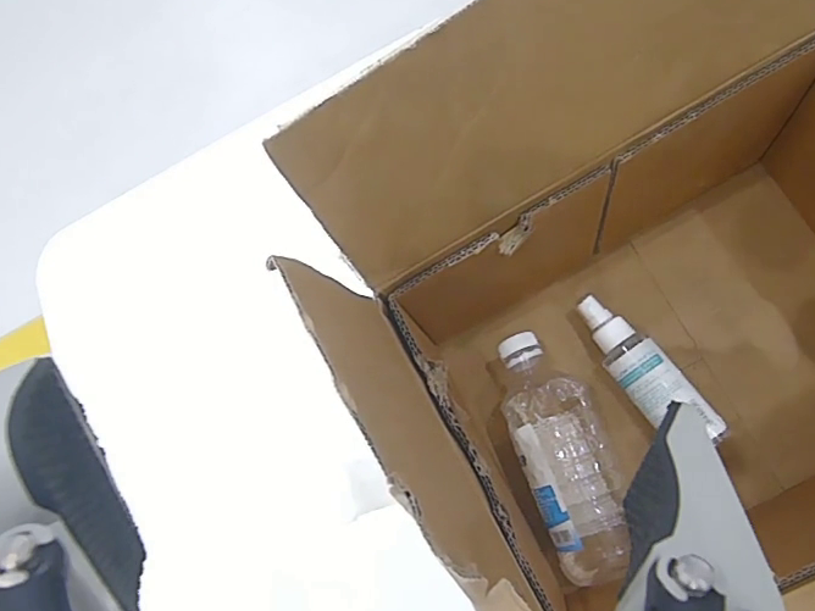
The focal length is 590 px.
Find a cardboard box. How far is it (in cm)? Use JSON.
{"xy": [667, 121], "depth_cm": 32.1}
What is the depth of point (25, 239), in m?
1.42
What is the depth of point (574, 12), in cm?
25.2
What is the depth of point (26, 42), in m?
1.52
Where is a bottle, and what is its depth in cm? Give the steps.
Position in the image: (554, 426)
Edge pixels: (521, 332), (610, 582)
Size in the image = sqrt((610 - 521)**2 + (582 - 332)**2) = 265 px
True size ~ 18.6 cm
Depth = focal length * true size / size in the image = 590 * 18.6 / 265 = 41.4 cm
